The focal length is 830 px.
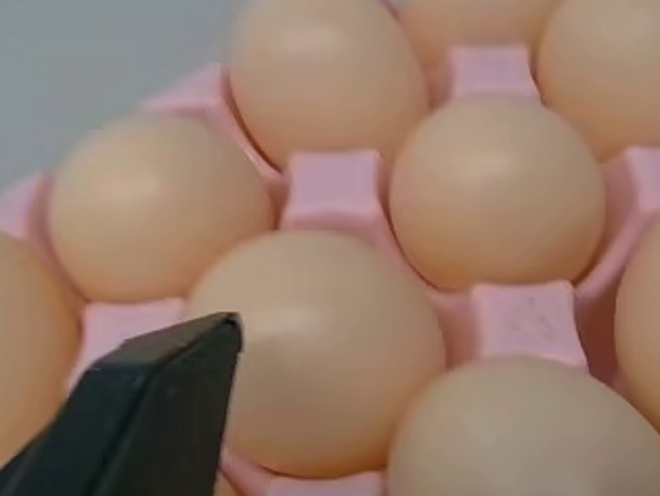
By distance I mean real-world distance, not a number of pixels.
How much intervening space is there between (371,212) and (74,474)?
0.085 meters

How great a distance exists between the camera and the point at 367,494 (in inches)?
4.47

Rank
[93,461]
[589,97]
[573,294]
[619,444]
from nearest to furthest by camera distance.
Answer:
[93,461]
[619,444]
[573,294]
[589,97]

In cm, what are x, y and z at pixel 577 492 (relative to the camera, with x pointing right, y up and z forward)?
(3.1, -3.1, 10.0)

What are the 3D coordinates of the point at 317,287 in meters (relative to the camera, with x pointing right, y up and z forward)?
(-0.002, -0.006, 0.122)

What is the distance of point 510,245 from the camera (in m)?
0.135

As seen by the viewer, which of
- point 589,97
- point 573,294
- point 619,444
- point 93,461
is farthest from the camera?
point 589,97

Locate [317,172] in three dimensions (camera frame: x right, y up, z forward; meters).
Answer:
(-0.002, 0.013, 0.152)

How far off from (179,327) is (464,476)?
1.56 inches

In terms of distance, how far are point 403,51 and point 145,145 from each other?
5.7 centimetres

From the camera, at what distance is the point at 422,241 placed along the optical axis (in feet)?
0.450

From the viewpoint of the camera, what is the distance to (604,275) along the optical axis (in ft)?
0.463

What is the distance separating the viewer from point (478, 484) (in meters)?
0.101

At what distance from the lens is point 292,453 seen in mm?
117

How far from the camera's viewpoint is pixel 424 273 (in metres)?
0.139

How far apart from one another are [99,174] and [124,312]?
0.024m

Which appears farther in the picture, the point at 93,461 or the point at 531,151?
the point at 531,151

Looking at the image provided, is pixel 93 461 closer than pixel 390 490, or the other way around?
pixel 93 461

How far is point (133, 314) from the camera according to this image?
13.5 centimetres

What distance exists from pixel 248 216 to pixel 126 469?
80mm

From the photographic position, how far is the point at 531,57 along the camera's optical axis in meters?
0.175

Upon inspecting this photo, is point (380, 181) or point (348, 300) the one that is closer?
point (348, 300)
